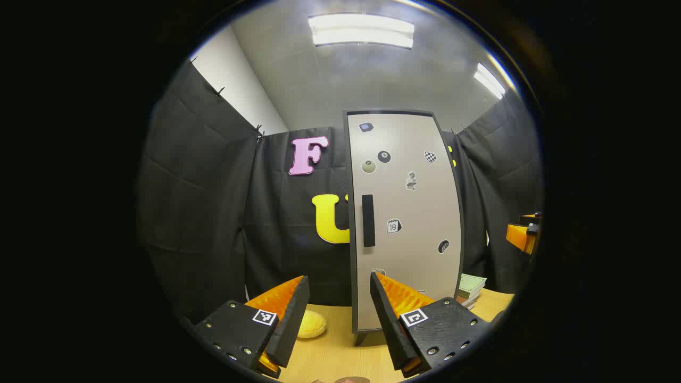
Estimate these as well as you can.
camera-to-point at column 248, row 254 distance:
88 centimeters.
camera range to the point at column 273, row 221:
92 centimeters.
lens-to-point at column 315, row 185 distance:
95 centimeters.
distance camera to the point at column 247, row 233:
90 centimeters.
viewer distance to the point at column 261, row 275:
85 centimeters.
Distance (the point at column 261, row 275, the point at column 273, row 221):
41 centimeters.
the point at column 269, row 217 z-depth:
92 centimeters.
